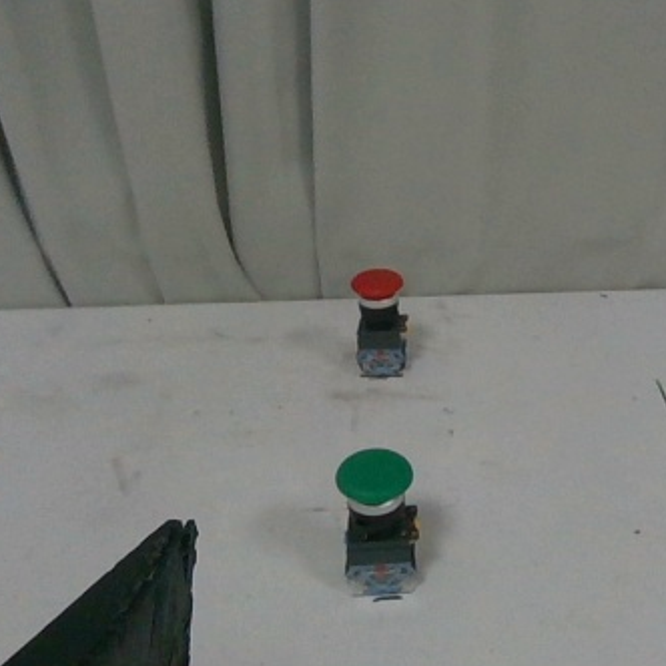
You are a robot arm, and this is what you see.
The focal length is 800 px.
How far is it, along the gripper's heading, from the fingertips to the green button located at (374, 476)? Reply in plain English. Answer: Roughly 232 millimeters ahead of the tips.
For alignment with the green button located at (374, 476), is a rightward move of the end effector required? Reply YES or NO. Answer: NO.
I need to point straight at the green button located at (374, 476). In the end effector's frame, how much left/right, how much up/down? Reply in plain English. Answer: The gripper should go 33 millimeters to the left and 183 millimeters down.
